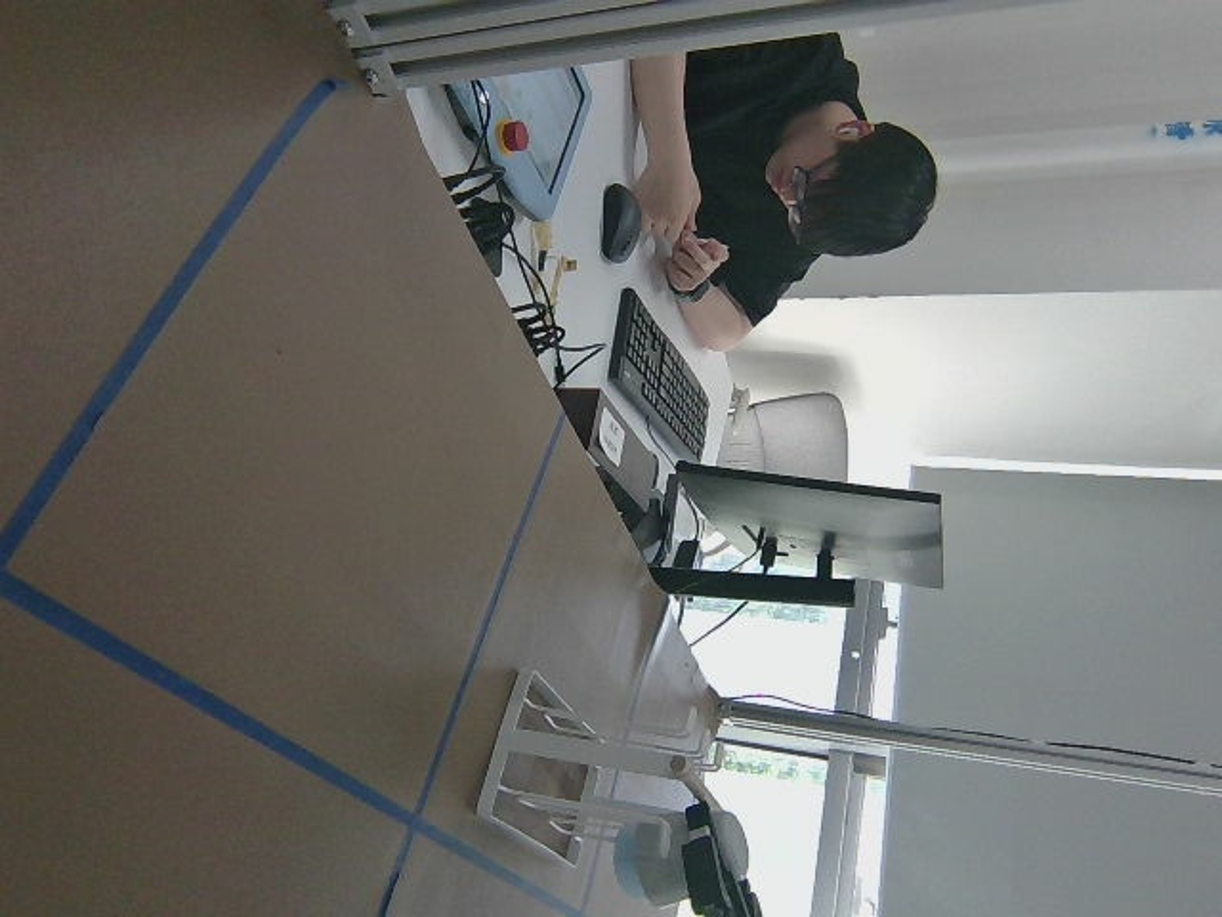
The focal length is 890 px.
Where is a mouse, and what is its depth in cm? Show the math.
Position in the image: (621, 211)
Endpoints: (621, 186), (621, 260)
Size in the image = 260 - 186 = 74 px
Real size: about 9.9 cm
Distance = focal length * real size / size in the image = 890 * 9.9 / 74 = 119.1 cm
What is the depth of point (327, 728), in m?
0.575
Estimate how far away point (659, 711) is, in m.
1.198
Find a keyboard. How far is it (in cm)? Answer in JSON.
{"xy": [652, 373], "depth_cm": 136.5}
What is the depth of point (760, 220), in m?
1.539
